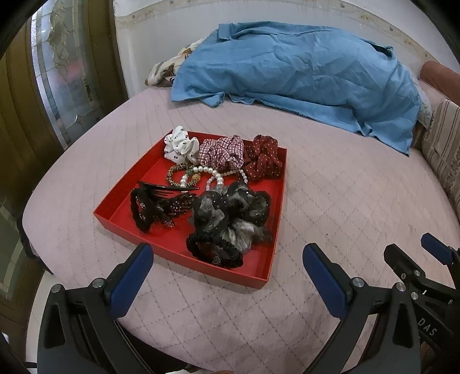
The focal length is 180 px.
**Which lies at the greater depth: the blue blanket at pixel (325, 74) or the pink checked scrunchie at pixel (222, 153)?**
the blue blanket

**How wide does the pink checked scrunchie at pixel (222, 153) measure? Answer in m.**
around 0.07 m

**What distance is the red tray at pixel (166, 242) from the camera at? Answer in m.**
around 0.21 m

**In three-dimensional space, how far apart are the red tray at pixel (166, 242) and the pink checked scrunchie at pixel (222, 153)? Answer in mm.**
around 151 mm

